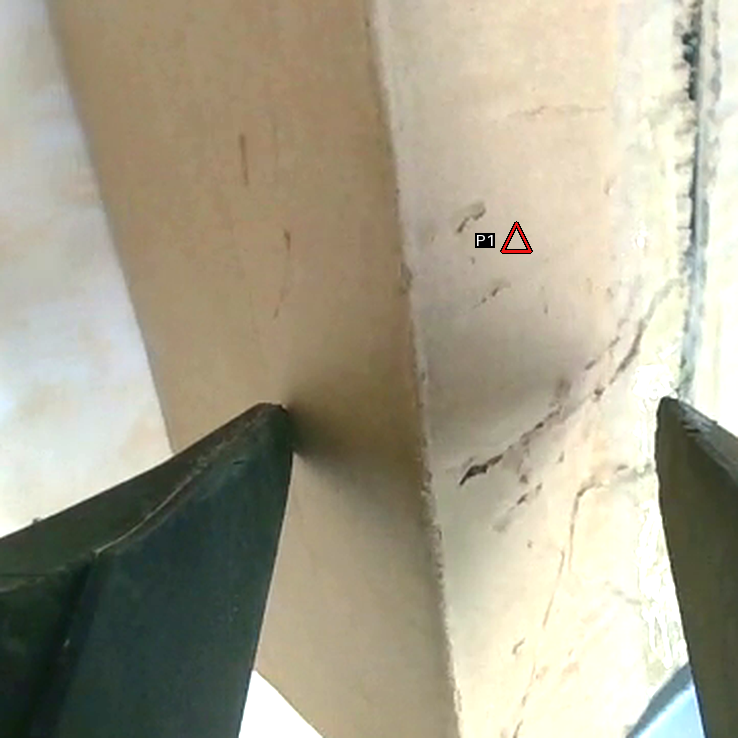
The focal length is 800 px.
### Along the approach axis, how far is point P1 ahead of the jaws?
approx. 0.005 meters

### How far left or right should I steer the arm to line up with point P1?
0.007 meters right

